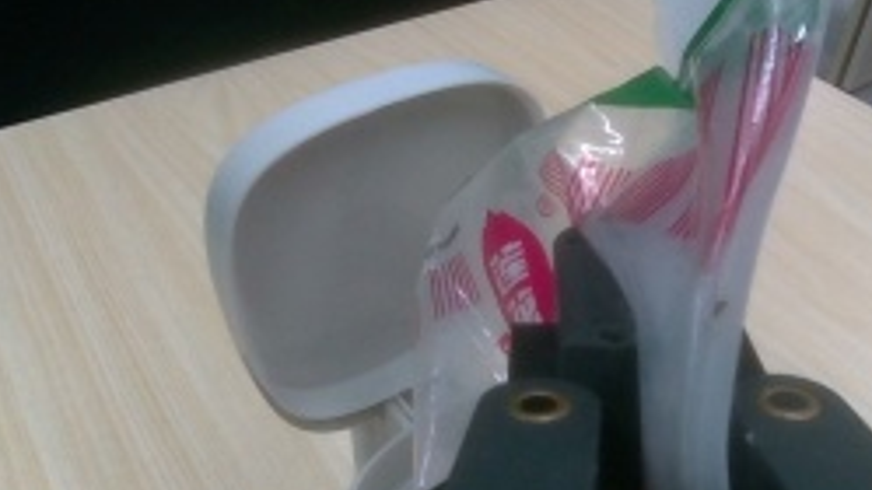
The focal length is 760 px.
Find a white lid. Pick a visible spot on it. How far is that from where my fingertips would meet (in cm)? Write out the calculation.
Where the fingertips would meet: at (605, 271), depth: about 11.2 cm
White lid: at (337, 183), depth: about 14.1 cm
Ahead = object depth - fingertip depth = 14.1 - 11.2 = 2.9 cm
Right of the fingertips: about -4.7 cm
Down from the fingertips: about -1.5 cm
Total distance = sqrt(ahead^2 + right^2 + down^2) = sqrt(2.9^2 + (-4.7)^2 + (-1.5)^2) = 5.7 cm
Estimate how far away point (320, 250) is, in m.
0.146
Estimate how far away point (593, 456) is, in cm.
6.5
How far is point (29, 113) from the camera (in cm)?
45.0
